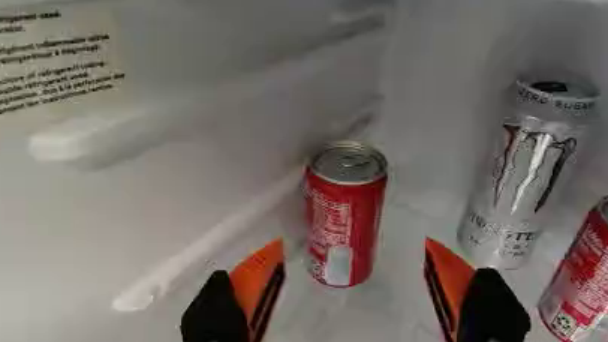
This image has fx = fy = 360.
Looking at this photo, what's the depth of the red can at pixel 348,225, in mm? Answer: around 243mm
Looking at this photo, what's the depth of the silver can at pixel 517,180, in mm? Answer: around 256mm
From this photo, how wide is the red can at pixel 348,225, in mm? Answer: around 52mm
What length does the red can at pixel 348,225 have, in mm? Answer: around 111mm
